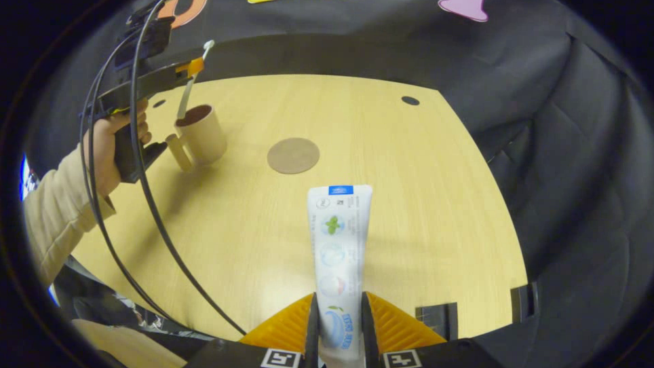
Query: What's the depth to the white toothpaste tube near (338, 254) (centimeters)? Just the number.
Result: 11.6
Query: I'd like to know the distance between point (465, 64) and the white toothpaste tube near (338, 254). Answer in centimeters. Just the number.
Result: 75.5
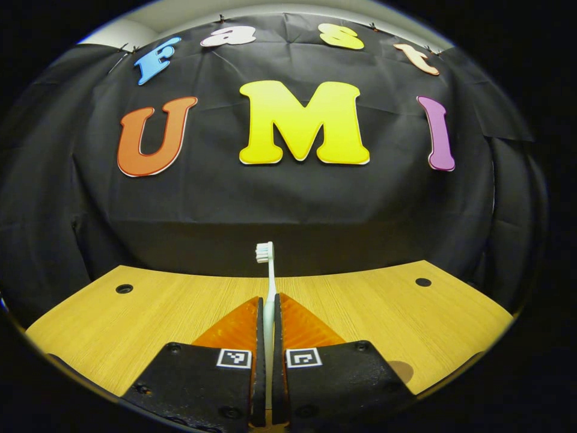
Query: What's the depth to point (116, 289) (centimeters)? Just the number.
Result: 28.8
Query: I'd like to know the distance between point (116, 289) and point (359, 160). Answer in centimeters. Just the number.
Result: 64.2
